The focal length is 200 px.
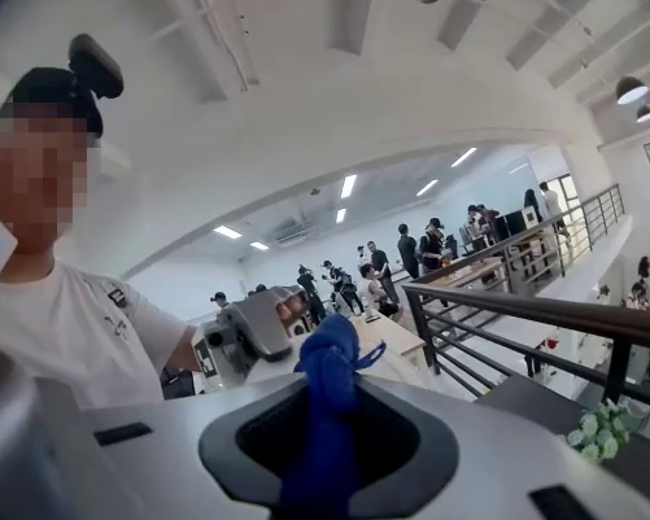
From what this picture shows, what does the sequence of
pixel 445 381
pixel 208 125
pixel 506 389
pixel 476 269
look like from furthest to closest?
pixel 476 269, pixel 208 125, pixel 445 381, pixel 506 389

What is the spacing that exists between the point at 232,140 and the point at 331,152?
0.959 metres

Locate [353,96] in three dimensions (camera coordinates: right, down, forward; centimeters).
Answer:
(26.5, -168.6, 171.9)

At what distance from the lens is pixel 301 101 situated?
5.611ft

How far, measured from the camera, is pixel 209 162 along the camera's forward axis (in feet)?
5.557

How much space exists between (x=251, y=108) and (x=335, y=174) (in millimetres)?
1130

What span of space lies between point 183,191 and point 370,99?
2.069 meters

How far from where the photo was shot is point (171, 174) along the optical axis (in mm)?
1694

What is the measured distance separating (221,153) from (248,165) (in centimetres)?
33.5

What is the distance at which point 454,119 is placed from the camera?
172.4cm

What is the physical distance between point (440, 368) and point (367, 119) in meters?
2.542

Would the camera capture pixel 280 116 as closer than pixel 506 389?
No

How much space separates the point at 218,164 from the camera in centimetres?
169.3

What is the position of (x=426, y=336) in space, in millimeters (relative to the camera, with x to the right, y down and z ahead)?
(879, 657, 1500)

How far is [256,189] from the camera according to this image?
1.682 meters

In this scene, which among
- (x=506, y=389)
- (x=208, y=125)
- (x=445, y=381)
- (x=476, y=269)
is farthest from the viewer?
(x=476, y=269)

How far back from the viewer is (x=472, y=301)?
80.2 cm

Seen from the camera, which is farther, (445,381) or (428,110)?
(428,110)

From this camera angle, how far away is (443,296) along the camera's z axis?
3.555 feet

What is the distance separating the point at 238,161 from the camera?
5.555 ft

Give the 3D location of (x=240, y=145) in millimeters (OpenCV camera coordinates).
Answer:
(-804, -1093, 1696)

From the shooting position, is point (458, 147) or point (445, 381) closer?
point (445, 381)

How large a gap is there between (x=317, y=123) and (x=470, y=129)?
1727 millimetres
